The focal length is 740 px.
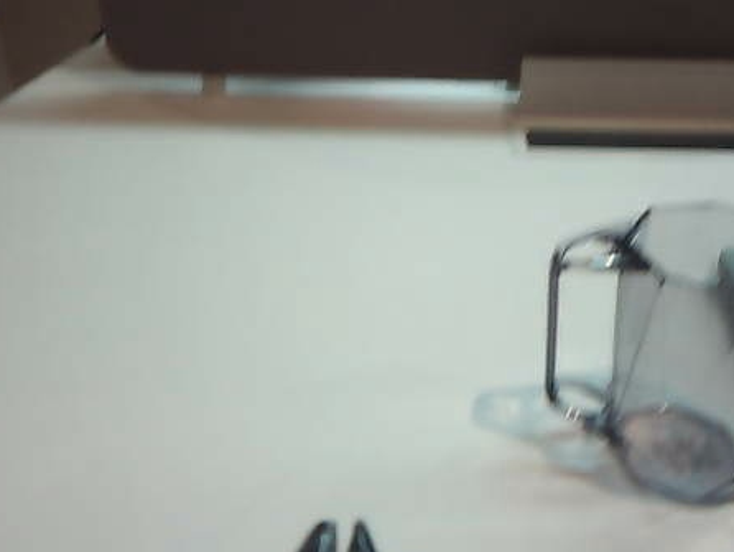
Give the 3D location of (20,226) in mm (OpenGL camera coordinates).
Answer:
(-238, 35, -535)

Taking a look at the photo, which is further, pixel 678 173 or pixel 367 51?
pixel 367 51

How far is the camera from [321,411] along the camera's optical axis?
362 millimetres

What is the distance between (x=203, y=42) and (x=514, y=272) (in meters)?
0.453

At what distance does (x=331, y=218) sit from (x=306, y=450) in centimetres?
23.1

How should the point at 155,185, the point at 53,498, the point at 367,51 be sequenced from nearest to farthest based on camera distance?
the point at 53,498 < the point at 155,185 < the point at 367,51

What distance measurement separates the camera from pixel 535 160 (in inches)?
24.89

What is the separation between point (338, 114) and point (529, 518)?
51.6cm

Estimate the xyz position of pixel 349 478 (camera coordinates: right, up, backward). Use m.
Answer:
(-0.007, -0.087, -0.325)

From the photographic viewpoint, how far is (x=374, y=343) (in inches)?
16.05

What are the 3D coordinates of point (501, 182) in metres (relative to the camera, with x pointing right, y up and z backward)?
(0.108, 0.075, -0.591)

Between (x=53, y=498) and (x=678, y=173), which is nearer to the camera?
(x=53, y=498)

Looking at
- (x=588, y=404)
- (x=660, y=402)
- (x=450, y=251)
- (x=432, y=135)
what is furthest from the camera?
(x=432, y=135)

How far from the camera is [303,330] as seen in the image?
0.420 m

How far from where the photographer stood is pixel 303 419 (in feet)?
1.174

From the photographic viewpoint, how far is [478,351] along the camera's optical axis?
39.9 cm

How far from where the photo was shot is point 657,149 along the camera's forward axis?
0.650 meters

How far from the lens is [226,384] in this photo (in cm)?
38.1

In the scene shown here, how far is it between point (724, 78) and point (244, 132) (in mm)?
462

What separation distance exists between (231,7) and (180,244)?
0.331m

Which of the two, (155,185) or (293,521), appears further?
(155,185)

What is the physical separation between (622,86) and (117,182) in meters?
0.471

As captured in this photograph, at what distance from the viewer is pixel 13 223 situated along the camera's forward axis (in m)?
0.540
